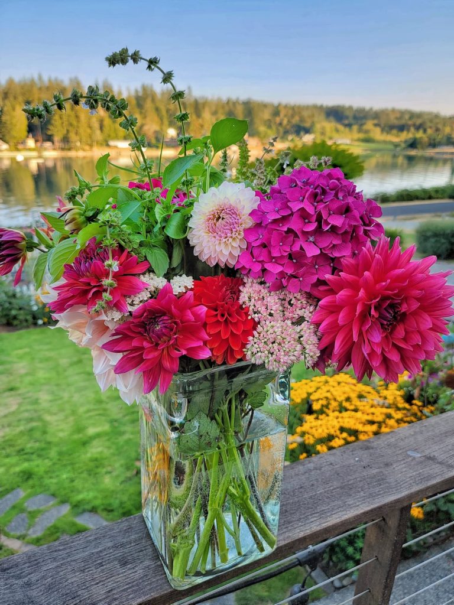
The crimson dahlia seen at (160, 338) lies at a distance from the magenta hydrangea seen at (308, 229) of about 16 centimeters.
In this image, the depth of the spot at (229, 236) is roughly 53 centimeters.
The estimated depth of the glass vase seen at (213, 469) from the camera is 60 centimeters.
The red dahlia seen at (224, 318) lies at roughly 52 centimeters from the camera.
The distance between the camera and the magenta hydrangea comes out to 50 centimeters.
